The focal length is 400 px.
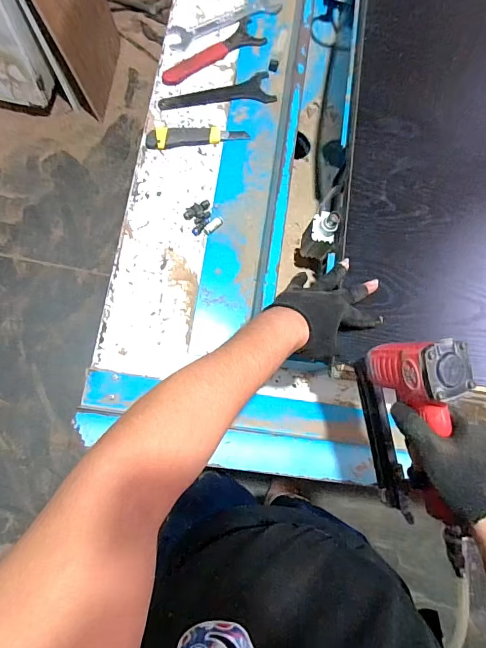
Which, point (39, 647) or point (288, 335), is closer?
point (39, 647)

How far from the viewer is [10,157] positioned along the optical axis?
1492 mm

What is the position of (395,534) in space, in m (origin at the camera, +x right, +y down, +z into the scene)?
(0.525, 0.722, 1.362)

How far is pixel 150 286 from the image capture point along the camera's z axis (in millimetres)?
729

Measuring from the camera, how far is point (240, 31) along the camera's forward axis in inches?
33.34

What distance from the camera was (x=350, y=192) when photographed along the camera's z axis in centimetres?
61.6

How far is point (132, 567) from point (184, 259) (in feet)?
1.903

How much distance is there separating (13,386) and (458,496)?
55.12 inches

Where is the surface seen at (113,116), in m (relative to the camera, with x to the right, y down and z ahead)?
(-0.506, -0.810, 1.546)

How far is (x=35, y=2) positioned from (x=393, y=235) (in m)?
1.210

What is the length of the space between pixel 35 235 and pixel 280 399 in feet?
3.983

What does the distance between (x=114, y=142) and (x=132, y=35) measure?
1.544ft

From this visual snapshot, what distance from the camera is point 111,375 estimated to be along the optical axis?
2.293ft

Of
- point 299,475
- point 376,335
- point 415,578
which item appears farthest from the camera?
point 415,578

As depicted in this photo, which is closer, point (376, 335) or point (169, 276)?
point (376, 335)

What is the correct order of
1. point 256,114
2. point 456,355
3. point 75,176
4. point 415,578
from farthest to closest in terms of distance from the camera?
1. point 75,176
2. point 415,578
3. point 256,114
4. point 456,355

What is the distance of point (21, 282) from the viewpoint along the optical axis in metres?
1.439

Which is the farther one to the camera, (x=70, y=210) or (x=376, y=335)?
(x=70, y=210)

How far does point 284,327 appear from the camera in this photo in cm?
43.8

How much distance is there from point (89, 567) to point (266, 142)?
78.9 cm

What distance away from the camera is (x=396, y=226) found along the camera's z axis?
0.610 meters

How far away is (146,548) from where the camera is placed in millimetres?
256

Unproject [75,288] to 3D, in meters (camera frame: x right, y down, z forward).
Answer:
(-0.611, -0.129, 1.444)
